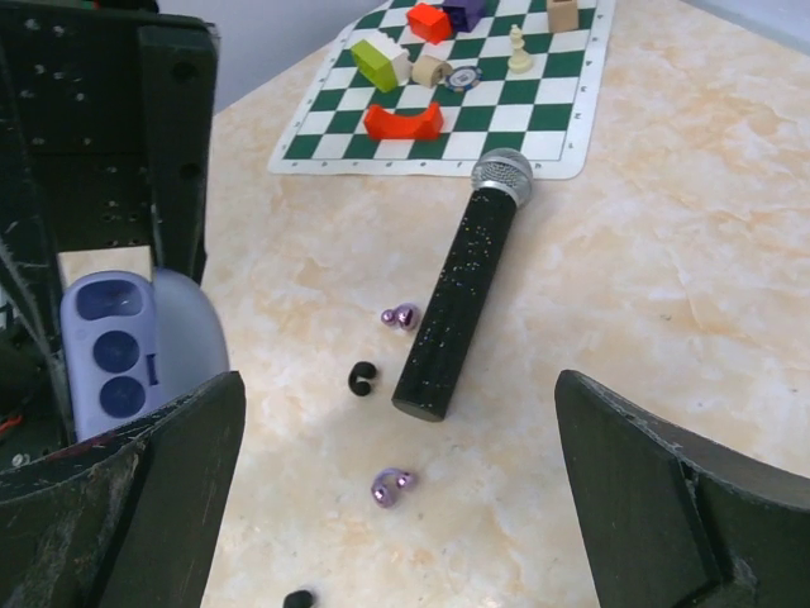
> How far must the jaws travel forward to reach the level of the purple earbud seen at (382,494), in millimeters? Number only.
59
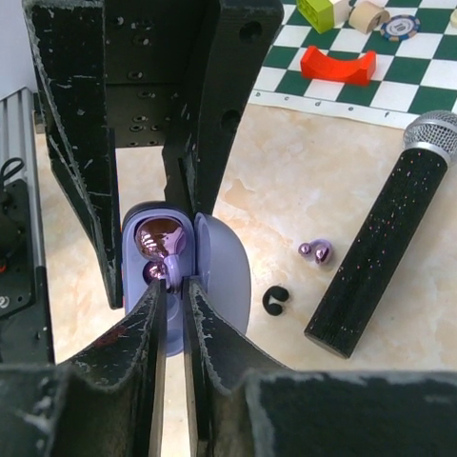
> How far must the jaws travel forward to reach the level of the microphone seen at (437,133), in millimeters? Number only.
200
